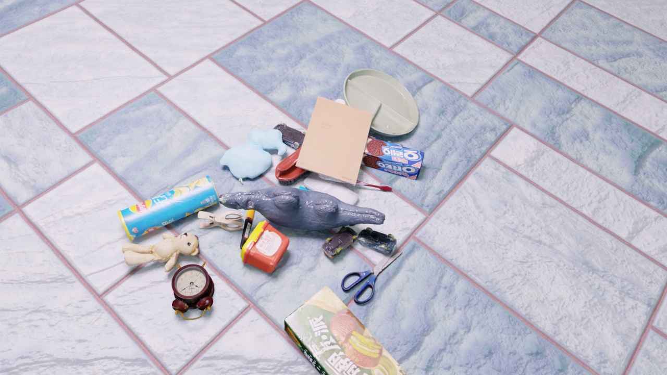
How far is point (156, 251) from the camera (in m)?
0.982
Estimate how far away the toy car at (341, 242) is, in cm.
107.5
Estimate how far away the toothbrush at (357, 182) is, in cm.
117.3
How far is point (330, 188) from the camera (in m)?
1.153
